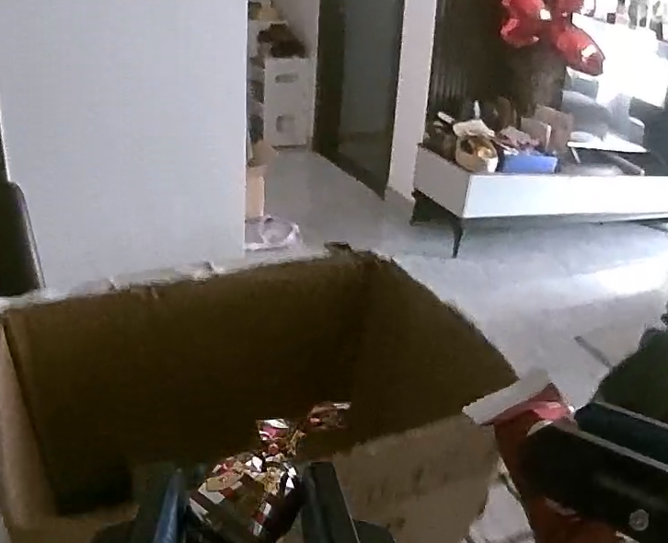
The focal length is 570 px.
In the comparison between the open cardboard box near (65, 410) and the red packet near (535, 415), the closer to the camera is the red packet.
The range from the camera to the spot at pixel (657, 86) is 3.00 m.
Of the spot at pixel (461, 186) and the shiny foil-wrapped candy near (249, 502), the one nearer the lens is the shiny foil-wrapped candy near (249, 502).
